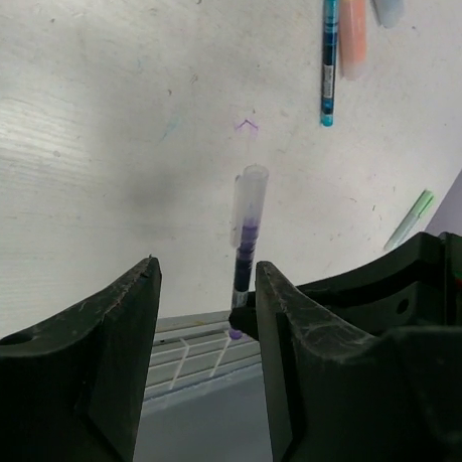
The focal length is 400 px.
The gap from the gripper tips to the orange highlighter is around 27 cm.
